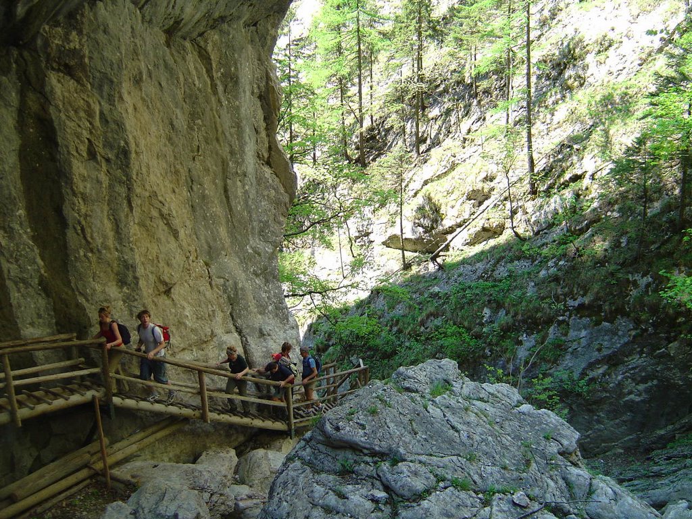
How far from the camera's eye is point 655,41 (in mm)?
20047

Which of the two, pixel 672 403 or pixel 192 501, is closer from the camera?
pixel 192 501

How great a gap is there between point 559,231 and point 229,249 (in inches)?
496

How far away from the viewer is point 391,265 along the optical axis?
24938 millimetres

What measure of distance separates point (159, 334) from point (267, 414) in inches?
143

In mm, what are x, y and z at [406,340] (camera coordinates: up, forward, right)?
(-3202, 19453, 2378)

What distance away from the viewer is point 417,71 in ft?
96.8

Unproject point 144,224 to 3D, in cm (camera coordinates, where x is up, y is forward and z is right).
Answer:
(70, 989, -402)

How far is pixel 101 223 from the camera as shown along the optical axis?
8992mm

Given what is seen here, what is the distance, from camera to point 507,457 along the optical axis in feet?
21.3

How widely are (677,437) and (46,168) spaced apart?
14168mm

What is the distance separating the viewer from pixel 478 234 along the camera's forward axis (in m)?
22.2

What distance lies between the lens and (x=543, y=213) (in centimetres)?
1955

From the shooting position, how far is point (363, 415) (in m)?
6.68

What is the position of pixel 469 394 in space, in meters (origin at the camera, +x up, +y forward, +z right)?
(-2.10, 7.68, 1.92)

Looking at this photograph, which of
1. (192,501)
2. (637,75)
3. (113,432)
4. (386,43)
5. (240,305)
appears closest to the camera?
(192,501)

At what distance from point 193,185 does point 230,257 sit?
6.30ft

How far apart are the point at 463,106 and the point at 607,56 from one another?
8265mm

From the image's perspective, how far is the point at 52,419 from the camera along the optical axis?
8453mm

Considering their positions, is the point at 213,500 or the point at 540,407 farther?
the point at 540,407

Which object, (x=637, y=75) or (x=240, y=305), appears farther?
(x=637, y=75)

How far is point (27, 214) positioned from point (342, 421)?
20.9ft

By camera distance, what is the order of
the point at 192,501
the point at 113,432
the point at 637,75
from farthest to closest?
the point at 637,75, the point at 113,432, the point at 192,501
